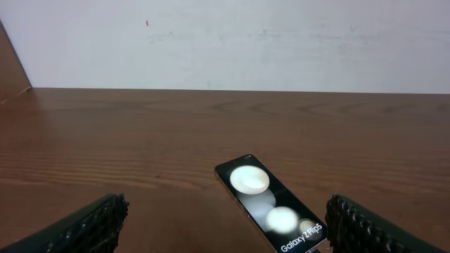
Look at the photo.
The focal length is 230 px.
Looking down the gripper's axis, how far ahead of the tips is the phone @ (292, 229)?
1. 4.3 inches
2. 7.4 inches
1
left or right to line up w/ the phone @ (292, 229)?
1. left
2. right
2
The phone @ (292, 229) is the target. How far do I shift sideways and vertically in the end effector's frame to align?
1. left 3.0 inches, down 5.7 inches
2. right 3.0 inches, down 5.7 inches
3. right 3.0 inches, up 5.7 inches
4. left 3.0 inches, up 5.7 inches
2
